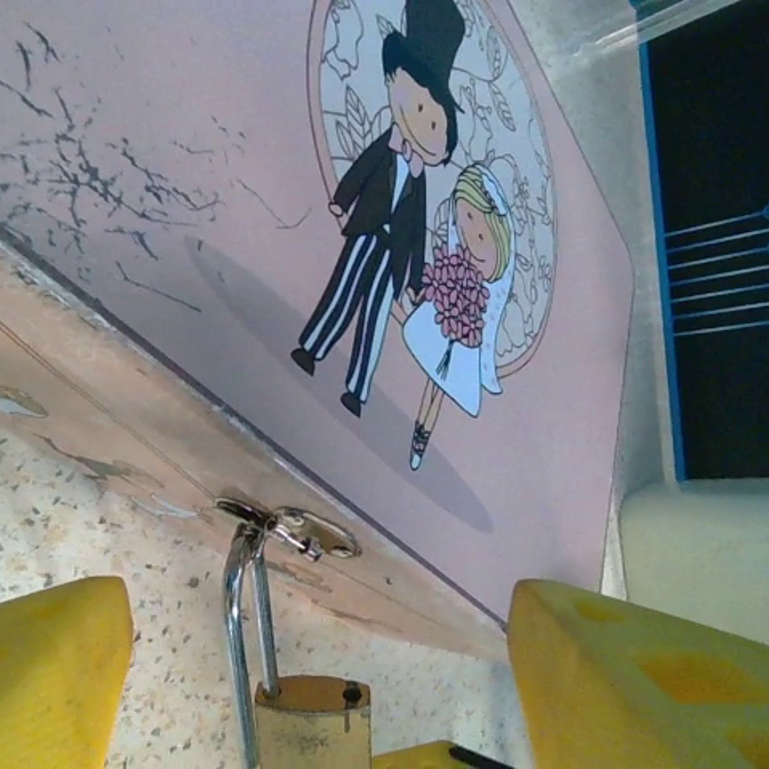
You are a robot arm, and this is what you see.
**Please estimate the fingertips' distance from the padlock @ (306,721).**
The gap is 7.7 centimeters.

